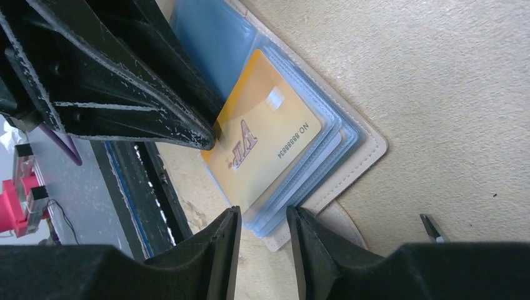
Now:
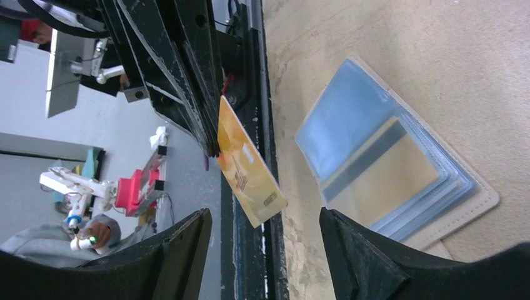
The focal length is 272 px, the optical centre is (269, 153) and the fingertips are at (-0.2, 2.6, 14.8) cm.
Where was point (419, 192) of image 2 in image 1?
[303, 153]
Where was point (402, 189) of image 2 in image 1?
[286, 153]
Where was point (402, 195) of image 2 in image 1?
[288, 159]
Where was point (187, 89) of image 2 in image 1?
out of view
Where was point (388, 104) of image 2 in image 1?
[251, 37]
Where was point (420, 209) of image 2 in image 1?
[307, 173]
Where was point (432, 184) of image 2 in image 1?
[316, 141]
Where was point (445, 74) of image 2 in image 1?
out of view
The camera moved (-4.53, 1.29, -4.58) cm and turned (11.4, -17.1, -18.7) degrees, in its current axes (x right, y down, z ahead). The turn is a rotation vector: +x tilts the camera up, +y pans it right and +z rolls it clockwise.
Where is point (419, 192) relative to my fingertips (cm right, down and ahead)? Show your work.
Same point in image 1: (303, 153)
Lens distortion: small
Without the rotation = (303, 153) rotated by (-11.4, 17.1, 18.7) degrees = (381, 236)
Shift in y = 236 − 192 = 44 px
Pixels from centre = 236 − 153 = 83 px
Depth = (focal length × move down − pixels from centre × move ahead) / shift = (272 × 1.29 − 83 × (-4.58)) / 44 = (350.88 − (-380.14)) / 44 = 731.02 / 44 = 16.6 cm
Right of the camera = (x − centre x) × depth / focal length = (419 − 269) × 16.6 / 272 = 9.2 cm
Down from the camera = (y − centre y) × depth / focal length = (192 − 153) × 16.6 / 272 = 2.4 cm
Offset = (right, down, depth) − fingertips = (9.2, 2.4, 16.6) − (-0.2, 2.6, 14.8) = (9.4, -0.2, 1.8) cm
Between the fingers? no
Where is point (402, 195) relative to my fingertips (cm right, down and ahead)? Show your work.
Same point in image 1: (288, 159)
Lens distortion: small
Without the rotation = (288, 159) rotated by (-11.4, 17.1, 18.7) degrees = (362, 236)
Shift in y = 236 − 195 = 41 px
Pixels from centre = 236 − 153 = 83 px
Depth = (focal length × move down − pixels from centre × move ahead) / shift = (272 × 1.29 − 83 × (-4.58)) / 41 = (350.88 − (-380.14)) / 41 = 731.02 / 41 = 17.8 cm
Right of the camera = (x − centre x) × depth / focal length = (402 − 269) × 17.8 / 272 = 8.7 cm
Down from the camera = (y − centre y) × depth / focal length = (195 − 153) × 17.8 / 272 = 2.7 cm
Offset = (right, down, depth) − fingertips = (8.7, 2.7, 17.8) − (-0.2, 2.6, 14.8) = (8.9, 0.1, 3.0) cm
Between the fingers? no
